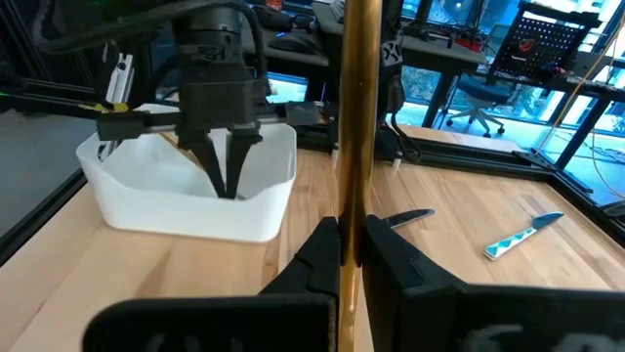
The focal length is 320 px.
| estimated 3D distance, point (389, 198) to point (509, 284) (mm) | 176 |
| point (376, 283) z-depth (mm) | 74 |
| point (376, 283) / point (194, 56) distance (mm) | 240 |
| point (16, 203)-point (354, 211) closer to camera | point (354, 211) |
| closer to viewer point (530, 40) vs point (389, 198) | point (389, 198) |
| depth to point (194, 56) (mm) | 249 |
